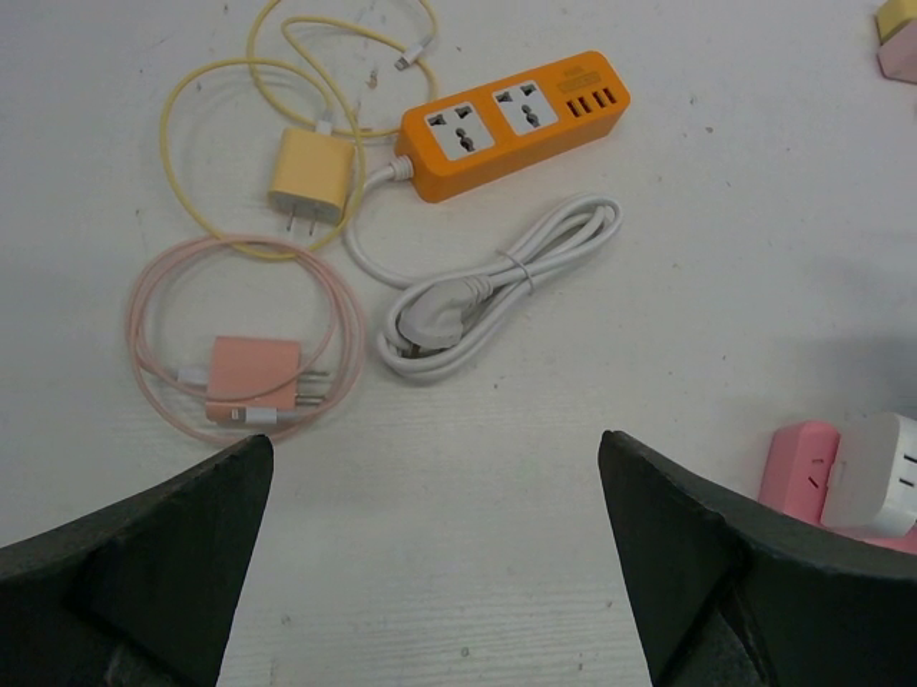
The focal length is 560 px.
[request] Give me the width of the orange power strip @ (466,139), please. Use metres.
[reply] 0.055 metres
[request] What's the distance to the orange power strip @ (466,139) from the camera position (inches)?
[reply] 13.2 inches
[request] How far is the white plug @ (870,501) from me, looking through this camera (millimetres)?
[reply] 285 millimetres
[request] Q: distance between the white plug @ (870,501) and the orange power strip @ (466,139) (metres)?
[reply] 0.297 metres
